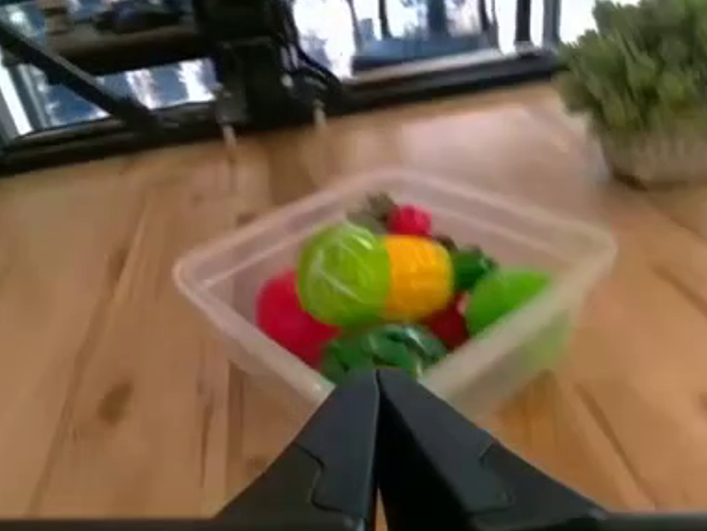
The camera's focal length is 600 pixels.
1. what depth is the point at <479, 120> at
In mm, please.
719 millimetres
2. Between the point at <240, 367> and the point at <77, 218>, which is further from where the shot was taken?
The point at <77, 218>
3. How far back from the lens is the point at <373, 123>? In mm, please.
753 millimetres
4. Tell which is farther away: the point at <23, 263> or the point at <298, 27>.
The point at <298, 27>
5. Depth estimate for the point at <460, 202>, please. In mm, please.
378 millimetres
